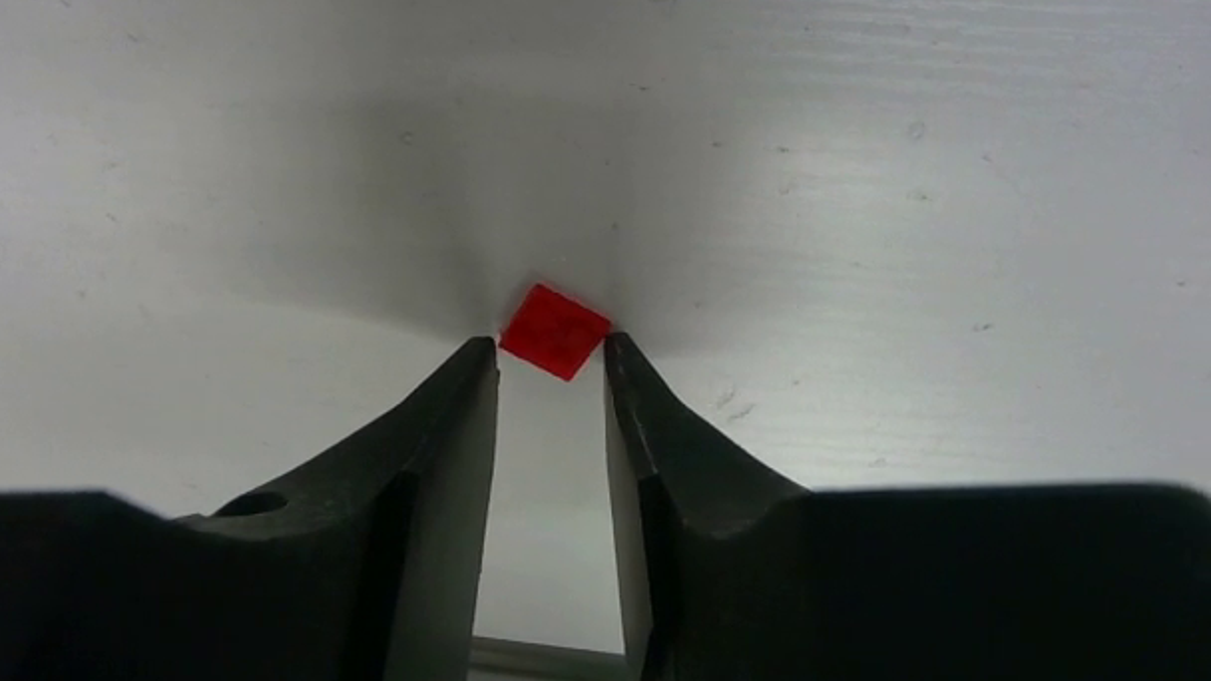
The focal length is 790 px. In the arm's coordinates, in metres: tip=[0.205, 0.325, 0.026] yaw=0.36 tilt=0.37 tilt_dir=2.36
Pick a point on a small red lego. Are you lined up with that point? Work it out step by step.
Small red lego: at (552, 329)
Where the gripper would land: (552, 345)
Gap right in the image: about -0.001 m
Gap up in the image: about 0.004 m
Image right, in the arm's axes = (cos(yaw), sin(yaw)) = (cos(0.36), sin(0.36)) = (0.936, 0.352)
Image up, in the arm's axes = (-sin(yaw), cos(yaw)) = (-0.352, 0.936)
Move = gap right * image right + gap up * image up = -0.001 * (0.936, 0.352) + 0.004 * (-0.352, 0.936) = (-0.002, 0.003) m
Goal = tip + move = (0.205, 0.325) + (-0.002, 0.003) = (0.203, 0.328) m
Length of the move = sqrt((-0.002)^2 + 0.003^2) = 0.004 m
Lined up (within 0.02 m)? 0.004 < 0.02, so yes
